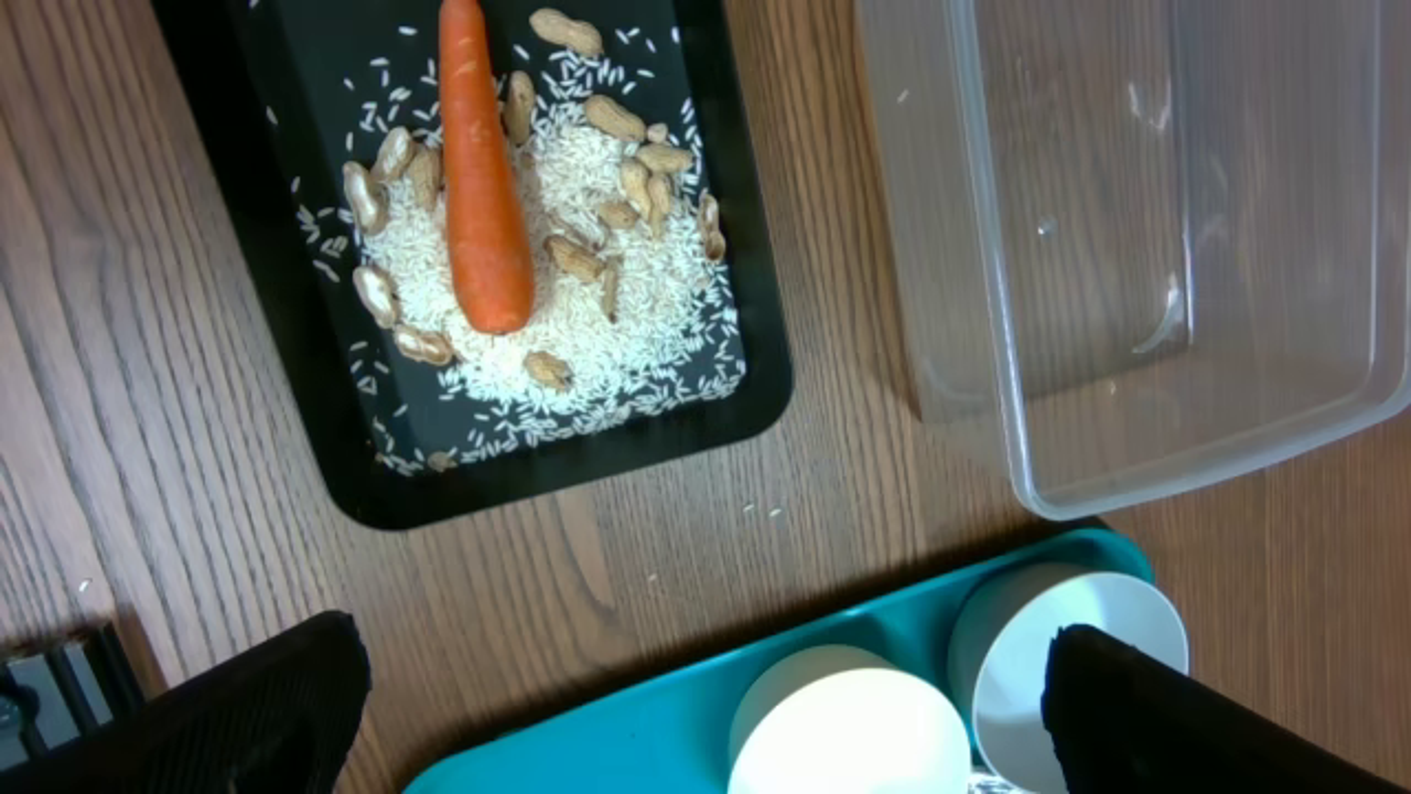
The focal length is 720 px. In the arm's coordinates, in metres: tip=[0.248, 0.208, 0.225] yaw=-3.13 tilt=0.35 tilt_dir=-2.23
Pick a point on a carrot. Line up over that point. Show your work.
Carrot: pixel (488, 239)
Spot straight below the gripper: (590, 381)
Offset right in the image ≈ -0.038 m
Offset up in the image ≈ 0.059 m
Image right, in the arm's axes = (cos(yaw), sin(yaw)) = (cos(-3.13), sin(-3.13)) = (-1.000, -0.012)
Image up, in the arm's axes = (-sin(yaw), cos(yaw)) = (0.012, -1.000)
Move = offset right × image right + offset up × image up = -0.038 × (-1.000, -0.012) + 0.059 × (0.012, -1.000) = (0.039, -0.059) m
Goal = tip + move = (0.248, 0.208) + (0.039, -0.059) = (0.287, 0.149) m
Length of the move = √(0.039² + (-0.059)²) = 0.071 m
Lined up before moving (within 0.02 m)? 0.071 ≥ 0.02, so no
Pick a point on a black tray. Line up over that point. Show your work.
Black tray: pixel (252, 177)
Spot straight below the gripper: (590, 381)
Offset right in the image ≈ -0.121 m
Offset up in the image ≈ 0.080 m
Image right, in the arm's axes = (cos(yaw), sin(yaw)) = (cos(-3.13), sin(-3.13)) = (-1.000, -0.012)
Image up, in the arm's axes = (-sin(yaw), cos(yaw)) = (0.012, -1.000)
Move = offset right × image right + offset up × image up = -0.121 × (-1.000, -0.012) + 0.080 × (0.012, -1.000) = (0.122, -0.079) m
Goal = tip + move = (0.248, 0.208) + (0.122, -0.079) = (0.370, 0.129) m
Length of the move = √(0.122² + (-0.079)²) = 0.145 m
Lined up before moving (within 0.02 m)? 0.145 ≥ 0.02, so no
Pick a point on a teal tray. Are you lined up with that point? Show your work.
Teal tray: pixel (633, 742)
Spot straight below the gripper: (590, 381)
Offset right in the image ≈ 0.017 m
Offset up in the image ≈ -0.181 m
Image right, in the arm's axes = (cos(yaw), sin(yaw)) = (cos(-3.13), sin(-3.13)) = (-1.000, -0.012)
Image up, in the arm's axes = (-sin(yaw), cos(yaw)) = (0.012, -1.000)
Move = offset right × image right + offset up × image up = 0.017 × (-1.000, -0.012) + (-0.181) × (0.012, -1.000) = (-0.019, 0.181) m
Goal = tip + move = (0.248, 0.208) + (-0.019, 0.181) = (0.229, 0.389) m
Length of the move = √((-0.019)² + 0.181²) = 0.182 m
Lined up (within 0.02 m)? 0.182 ≥ 0.02, so no
